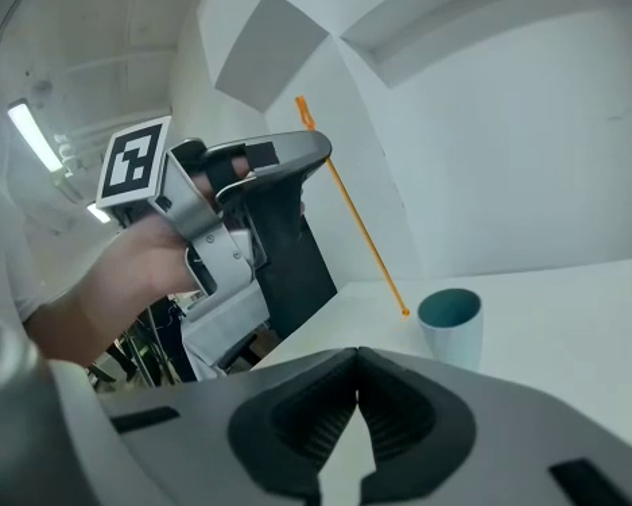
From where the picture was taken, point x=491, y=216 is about 44 cm away.
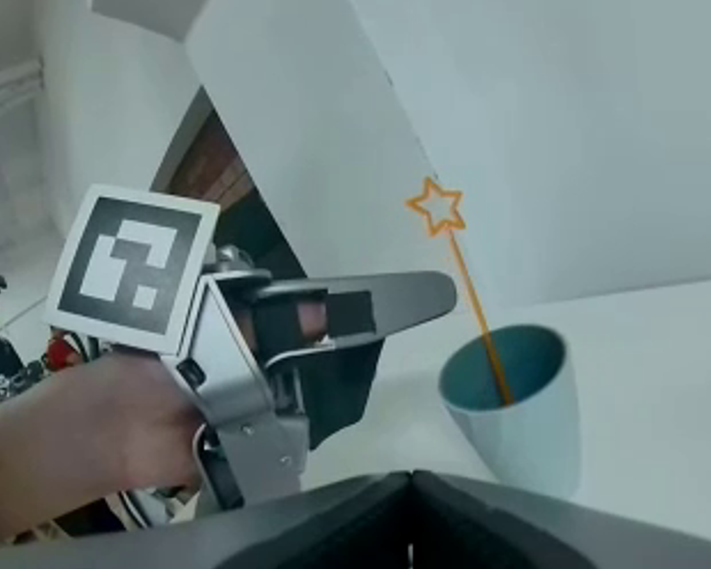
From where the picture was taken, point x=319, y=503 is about 8 cm away.
